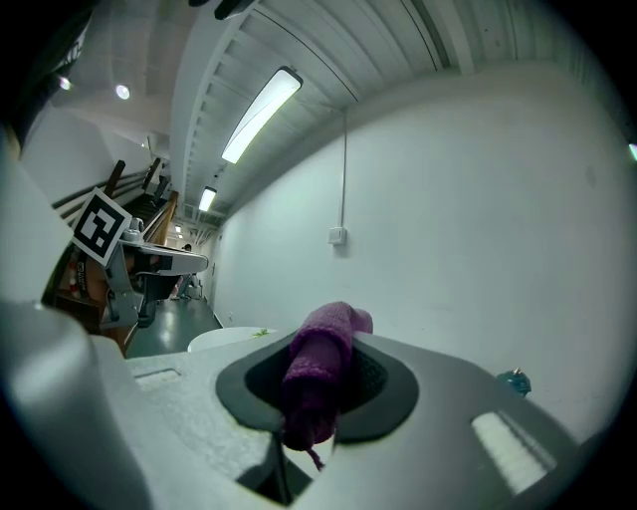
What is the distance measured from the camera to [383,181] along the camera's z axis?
70.1cm

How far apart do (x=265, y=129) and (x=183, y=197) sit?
2.80 metres

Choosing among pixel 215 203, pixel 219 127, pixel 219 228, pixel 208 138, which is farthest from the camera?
pixel 219 228

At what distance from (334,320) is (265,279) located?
1347 millimetres

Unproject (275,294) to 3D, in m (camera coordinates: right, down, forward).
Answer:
(-0.348, 0.328, 1.168)

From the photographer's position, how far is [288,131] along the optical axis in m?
1.37

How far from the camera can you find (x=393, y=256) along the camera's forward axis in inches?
24.01

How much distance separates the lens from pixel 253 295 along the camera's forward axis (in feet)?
4.73

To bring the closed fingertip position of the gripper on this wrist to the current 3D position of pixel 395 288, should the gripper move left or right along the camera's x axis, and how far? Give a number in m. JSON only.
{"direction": "right", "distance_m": 0.329}

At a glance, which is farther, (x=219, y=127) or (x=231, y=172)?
(x=231, y=172)

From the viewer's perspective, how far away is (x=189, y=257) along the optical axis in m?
0.19

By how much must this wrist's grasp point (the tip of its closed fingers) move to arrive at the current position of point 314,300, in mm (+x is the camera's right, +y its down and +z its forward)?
(-19, 224, 766)

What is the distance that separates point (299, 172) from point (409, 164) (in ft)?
3.21

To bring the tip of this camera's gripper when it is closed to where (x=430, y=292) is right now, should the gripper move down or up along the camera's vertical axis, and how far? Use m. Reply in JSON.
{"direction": "down", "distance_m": 0.092}

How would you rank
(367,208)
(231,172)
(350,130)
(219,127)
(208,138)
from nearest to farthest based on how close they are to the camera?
(367,208)
(350,130)
(219,127)
(208,138)
(231,172)

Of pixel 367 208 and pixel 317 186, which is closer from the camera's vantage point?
pixel 367 208

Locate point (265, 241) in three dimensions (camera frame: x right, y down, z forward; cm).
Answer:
(-53.3, -12.3, 146.1)

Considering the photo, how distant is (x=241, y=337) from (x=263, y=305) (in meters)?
0.66

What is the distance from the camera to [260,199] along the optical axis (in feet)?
6.00

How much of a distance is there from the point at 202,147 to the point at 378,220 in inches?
93.17

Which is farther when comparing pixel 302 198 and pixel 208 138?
pixel 208 138

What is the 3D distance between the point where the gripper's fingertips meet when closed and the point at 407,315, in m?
0.58

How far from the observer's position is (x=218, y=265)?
287.3 cm

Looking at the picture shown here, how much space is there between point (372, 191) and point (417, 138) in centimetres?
38.9

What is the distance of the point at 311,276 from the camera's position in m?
0.93

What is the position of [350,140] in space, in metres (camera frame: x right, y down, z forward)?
(0.234, -0.812, 0.921)

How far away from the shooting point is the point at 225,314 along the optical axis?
2031 mm
